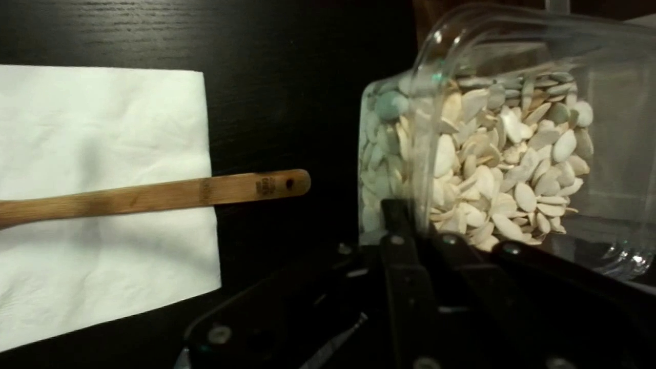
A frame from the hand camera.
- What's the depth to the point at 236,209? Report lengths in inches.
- 11.5 in
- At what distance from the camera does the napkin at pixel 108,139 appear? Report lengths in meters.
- 0.241 m
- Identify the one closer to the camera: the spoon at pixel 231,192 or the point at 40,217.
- The point at 40,217
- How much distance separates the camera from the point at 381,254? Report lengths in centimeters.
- 12.0 cm
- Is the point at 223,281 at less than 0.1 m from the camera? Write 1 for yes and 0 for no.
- 0
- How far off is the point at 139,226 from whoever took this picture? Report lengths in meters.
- 0.256 m
